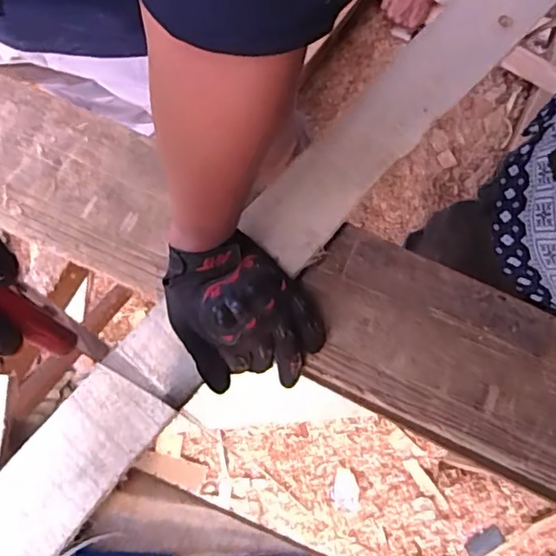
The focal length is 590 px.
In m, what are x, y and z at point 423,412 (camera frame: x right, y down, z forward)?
(0.139, 0.128, 0.583)

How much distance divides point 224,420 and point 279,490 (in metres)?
0.198

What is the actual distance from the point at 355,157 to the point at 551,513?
0.943 m

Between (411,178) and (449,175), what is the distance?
0.082 metres

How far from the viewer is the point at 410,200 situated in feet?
4.232

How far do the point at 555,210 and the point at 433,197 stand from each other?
0.772 metres

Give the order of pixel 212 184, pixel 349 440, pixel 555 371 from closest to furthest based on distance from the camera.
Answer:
pixel 212 184
pixel 555 371
pixel 349 440

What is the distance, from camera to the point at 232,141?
1.261 ft

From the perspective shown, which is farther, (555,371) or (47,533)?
(555,371)

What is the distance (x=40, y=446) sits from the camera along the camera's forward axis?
0.554 meters

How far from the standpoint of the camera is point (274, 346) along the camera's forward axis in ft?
1.829

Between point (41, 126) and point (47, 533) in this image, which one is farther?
point (41, 126)

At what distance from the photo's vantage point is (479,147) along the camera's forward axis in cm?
127.9

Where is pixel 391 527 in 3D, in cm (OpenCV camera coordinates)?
(23.2, 51.1, 126.2)

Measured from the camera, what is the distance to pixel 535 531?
118.5cm

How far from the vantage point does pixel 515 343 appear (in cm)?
59.3

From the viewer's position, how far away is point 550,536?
47.36 inches

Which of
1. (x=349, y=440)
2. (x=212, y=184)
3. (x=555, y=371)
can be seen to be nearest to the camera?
(x=212, y=184)

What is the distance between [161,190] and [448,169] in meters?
0.848

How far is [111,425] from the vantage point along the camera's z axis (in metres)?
0.554

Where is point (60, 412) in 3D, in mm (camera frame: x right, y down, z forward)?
(-204, 124, 557)

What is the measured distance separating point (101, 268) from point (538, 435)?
457 millimetres

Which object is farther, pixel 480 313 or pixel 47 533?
pixel 480 313
